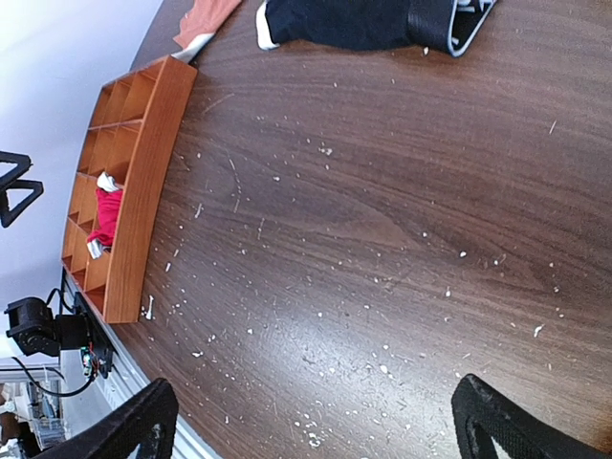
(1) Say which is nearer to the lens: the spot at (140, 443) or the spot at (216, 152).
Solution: spot at (140, 443)
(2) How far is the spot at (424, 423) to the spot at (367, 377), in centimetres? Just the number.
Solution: 5.1
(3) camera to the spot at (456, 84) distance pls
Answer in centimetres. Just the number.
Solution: 19.5
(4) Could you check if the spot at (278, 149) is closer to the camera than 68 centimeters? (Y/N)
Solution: Y
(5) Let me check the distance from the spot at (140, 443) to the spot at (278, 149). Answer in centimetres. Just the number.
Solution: 24.3
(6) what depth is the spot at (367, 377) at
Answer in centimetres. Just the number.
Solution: 20.5
